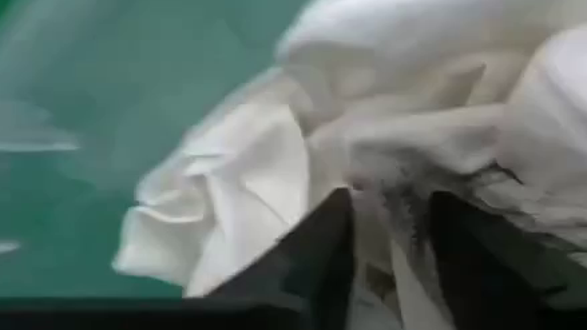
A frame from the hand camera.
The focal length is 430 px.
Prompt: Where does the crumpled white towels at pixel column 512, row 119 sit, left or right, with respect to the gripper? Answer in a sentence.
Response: The crumpled white towels at pixel column 512, row 119 are positioned to the gripper's right.

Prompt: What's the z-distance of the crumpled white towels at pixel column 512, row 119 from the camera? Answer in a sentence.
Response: The photo places the crumpled white towels at pixel column 512, row 119 at a depth of 0.087 meters.

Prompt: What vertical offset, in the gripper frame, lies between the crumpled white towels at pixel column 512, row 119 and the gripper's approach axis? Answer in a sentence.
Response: For the arm to point straight at the crumpled white towels at pixel column 512, row 119, its up/down shift in the gripper's own frame is 0.027 meters up.

